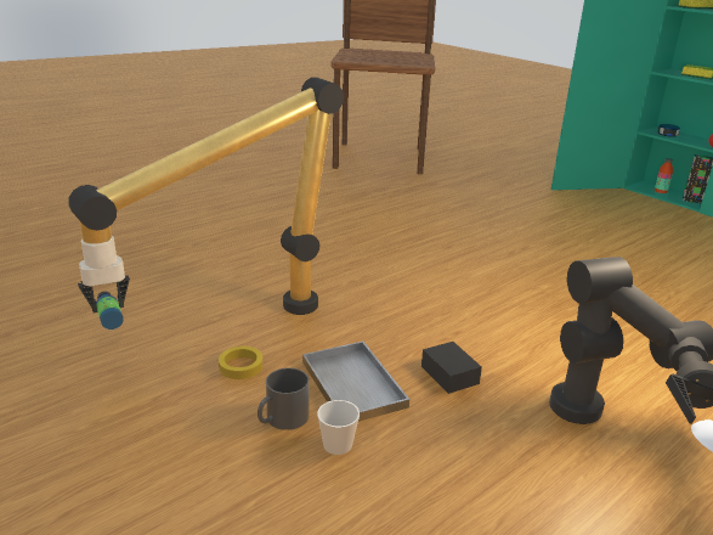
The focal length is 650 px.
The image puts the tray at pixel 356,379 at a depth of 1.52 metres.
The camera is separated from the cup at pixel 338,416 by 1.33 metres.
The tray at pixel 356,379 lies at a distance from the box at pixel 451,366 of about 0.22 metres.
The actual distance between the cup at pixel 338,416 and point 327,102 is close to 0.74 metres.
